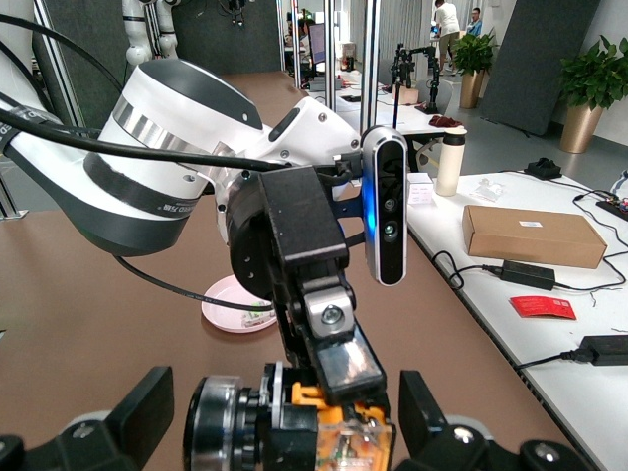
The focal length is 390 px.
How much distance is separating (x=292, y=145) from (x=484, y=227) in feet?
2.65

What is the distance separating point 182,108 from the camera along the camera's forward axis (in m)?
0.27

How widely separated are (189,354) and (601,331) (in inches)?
30.85

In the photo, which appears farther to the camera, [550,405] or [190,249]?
[190,249]

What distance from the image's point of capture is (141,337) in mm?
738

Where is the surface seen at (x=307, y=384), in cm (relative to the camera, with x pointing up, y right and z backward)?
(-7.1, -0.3, -18.2)

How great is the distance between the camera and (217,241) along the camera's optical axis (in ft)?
3.40

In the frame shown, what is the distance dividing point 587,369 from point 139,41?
2.57 metres

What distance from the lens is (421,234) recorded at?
3.477 ft

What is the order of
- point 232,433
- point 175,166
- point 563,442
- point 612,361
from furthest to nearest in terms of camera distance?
1. point 612,361
2. point 563,442
3. point 175,166
4. point 232,433

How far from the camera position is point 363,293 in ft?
2.74

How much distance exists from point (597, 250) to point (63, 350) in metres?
1.16

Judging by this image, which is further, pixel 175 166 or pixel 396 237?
pixel 175 166

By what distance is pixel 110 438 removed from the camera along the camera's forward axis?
0.341ft

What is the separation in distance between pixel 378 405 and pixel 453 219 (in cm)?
104.0

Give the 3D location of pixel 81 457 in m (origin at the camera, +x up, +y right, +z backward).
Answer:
(-0.056, -0.058, -0.096)

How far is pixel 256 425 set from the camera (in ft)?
0.55

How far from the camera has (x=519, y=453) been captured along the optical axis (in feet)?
0.33

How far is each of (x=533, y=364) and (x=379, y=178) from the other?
1.961 ft

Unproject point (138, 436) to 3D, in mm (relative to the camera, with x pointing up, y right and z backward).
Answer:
(-63, -55, -119)

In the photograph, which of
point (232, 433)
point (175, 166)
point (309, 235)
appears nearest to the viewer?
point (232, 433)

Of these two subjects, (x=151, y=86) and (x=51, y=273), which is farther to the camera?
(x=51, y=273)

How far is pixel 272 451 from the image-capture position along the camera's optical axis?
0.515 feet
